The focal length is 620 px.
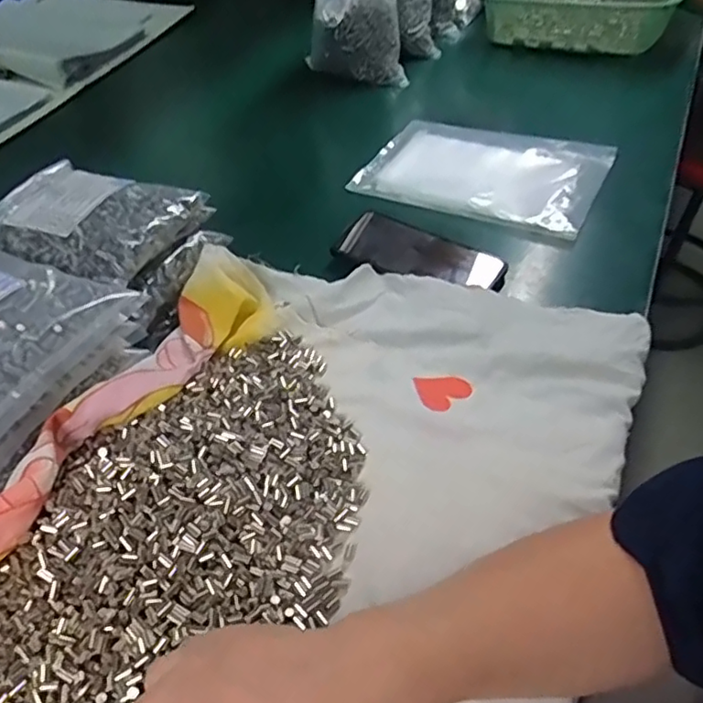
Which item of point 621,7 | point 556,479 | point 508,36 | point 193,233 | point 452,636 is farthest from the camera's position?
point 508,36

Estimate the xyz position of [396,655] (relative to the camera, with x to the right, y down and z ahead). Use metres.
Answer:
(0.020, 0.136, 0.267)

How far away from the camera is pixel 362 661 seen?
265 millimetres

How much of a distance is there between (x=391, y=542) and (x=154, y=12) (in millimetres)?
1161

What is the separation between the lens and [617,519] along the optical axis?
0.324m

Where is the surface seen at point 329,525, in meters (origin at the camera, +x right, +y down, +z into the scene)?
(-0.015, 0.120, 0.417)

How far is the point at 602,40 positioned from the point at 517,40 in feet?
0.424

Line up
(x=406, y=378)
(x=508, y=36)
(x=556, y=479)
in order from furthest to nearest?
1. (x=508, y=36)
2. (x=406, y=378)
3. (x=556, y=479)

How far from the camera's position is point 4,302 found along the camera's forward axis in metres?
0.437

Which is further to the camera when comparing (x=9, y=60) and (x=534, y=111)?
(x=534, y=111)

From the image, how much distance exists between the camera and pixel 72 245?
0.507 meters

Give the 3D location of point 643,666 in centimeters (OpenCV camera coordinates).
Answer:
(14.6, 15.8, 30.6)

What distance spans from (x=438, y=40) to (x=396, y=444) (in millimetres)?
893

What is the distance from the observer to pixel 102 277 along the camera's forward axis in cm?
49.2

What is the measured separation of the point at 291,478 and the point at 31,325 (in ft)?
0.689

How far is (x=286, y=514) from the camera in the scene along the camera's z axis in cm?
41.7

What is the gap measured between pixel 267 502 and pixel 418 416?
0.143 m

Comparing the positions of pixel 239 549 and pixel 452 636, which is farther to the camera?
pixel 239 549

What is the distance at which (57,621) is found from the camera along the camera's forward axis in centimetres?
35.1

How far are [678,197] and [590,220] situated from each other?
1.074m

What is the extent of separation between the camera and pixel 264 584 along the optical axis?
0.385m

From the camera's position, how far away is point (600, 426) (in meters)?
0.475

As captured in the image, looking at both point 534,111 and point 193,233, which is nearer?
point 193,233
